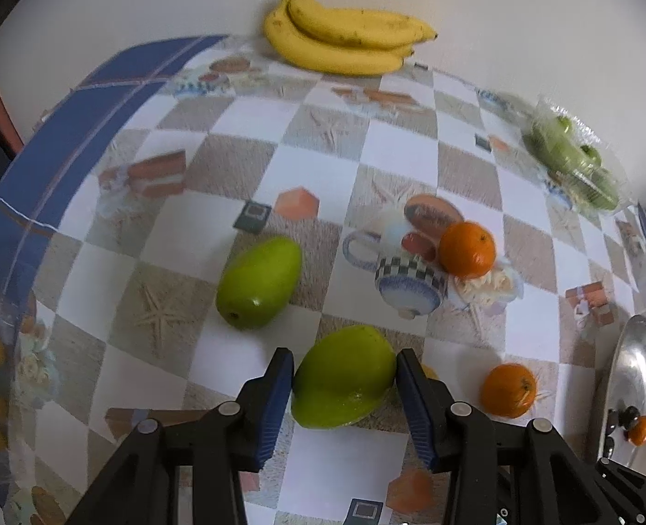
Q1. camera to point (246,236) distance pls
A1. 179 millimetres

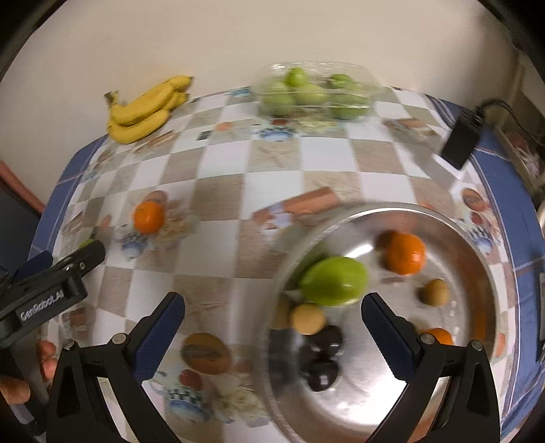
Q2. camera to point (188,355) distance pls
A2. 161 millimetres

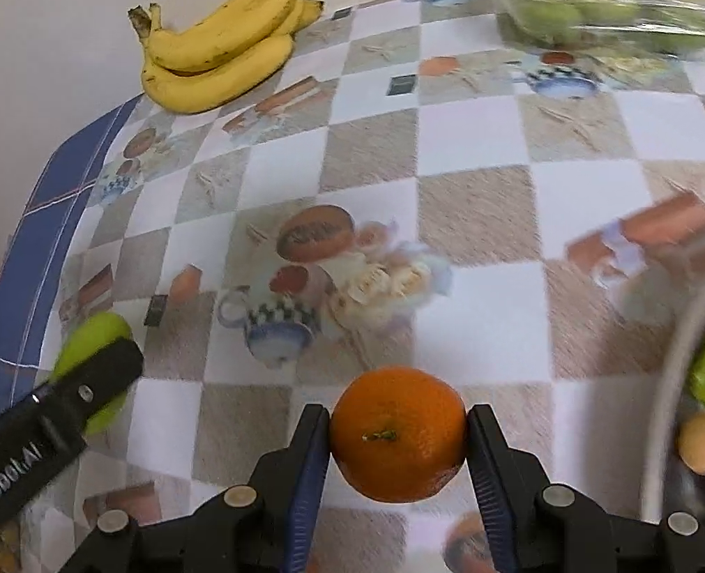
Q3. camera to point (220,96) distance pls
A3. 362 millimetres

